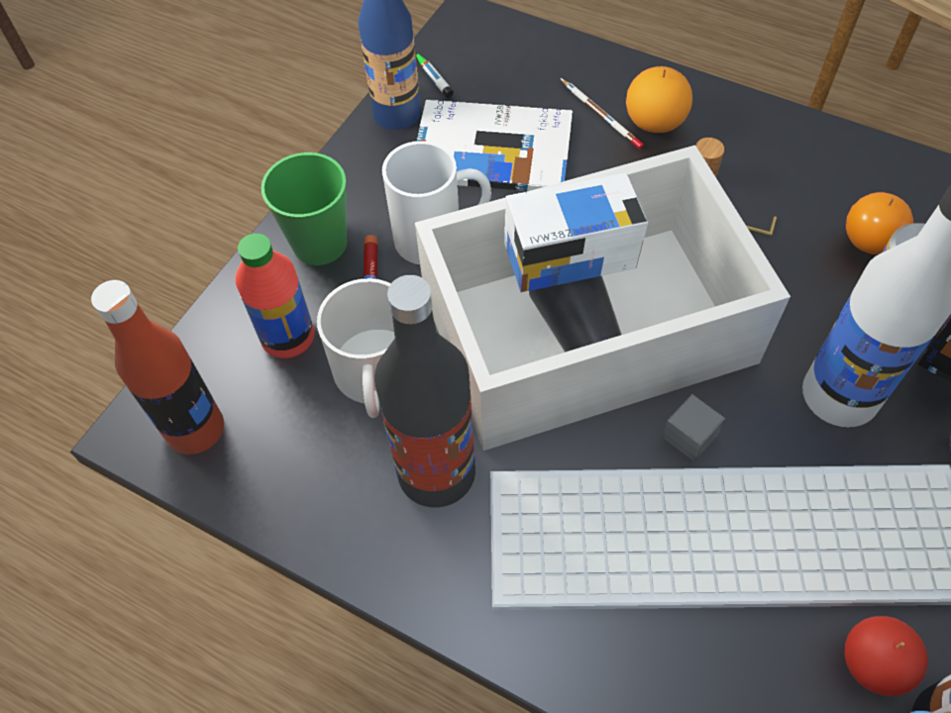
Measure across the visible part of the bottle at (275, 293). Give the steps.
True size ≈ 5.7 cm
Endpoints: (243, 304), (300, 286)
Size in pixels = √((300 − 243)² + (304 − 286)²) = 60 px
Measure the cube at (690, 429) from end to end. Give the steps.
True size ≈ 4.9 cm
Endpoints: (677, 447), (708, 406)
Size in pixels = √((708 − 677)² + (447 − 406)²) = 51 px
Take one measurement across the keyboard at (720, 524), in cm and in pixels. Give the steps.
True size ≈ 13.1 cm
Endpoints: (720, 469), (722, 607)
Size in pixels = √((722 − 720)² + (607 − 469)²) = 138 px
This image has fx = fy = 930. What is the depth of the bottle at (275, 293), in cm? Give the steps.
Distance from the camera = focal length × true size / size in pixels = 930 × 5.7 / 60 = 88.3 cm
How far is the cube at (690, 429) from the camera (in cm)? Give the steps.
Distance from the camera = focal length × true size / size in pixels = 930 × 4.9 / 51 = 89.4 cm
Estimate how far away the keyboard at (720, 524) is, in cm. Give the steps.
Distance from the camera = focal length × true size / size in pixels = 930 × 13.1 / 138 = 88.3 cm
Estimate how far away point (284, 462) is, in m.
0.91
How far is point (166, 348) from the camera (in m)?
0.79
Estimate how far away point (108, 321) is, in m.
0.74
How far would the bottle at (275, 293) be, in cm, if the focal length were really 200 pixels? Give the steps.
Distance from the camera = focal length × true size / size in pixels = 200 × 5.7 / 60 = 19.0 cm
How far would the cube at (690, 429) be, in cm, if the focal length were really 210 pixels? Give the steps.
Distance from the camera = focal length × true size / size in pixels = 210 × 4.9 / 51 = 20.2 cm
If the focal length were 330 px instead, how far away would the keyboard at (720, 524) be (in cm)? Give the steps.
Distance from the camera = focal length × true size / size in pixels = 330 × 13.1 / 138 = 31.3 cm
